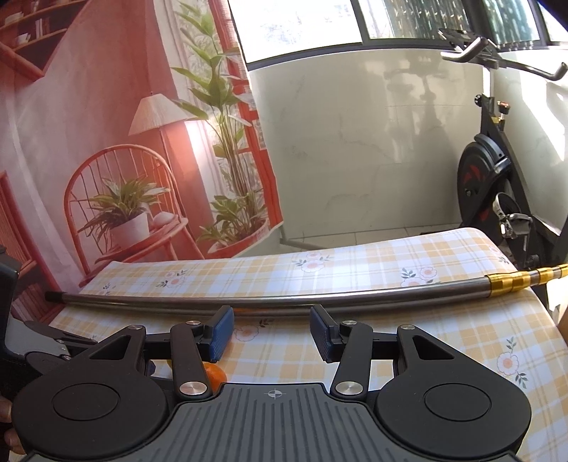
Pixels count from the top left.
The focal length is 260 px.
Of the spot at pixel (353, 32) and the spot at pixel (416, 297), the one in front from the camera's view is the spot at pixel (416, 297).
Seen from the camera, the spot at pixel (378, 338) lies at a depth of 0.09 m.
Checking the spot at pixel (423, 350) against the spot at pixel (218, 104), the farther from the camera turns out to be the spot at pixel (218, 104).
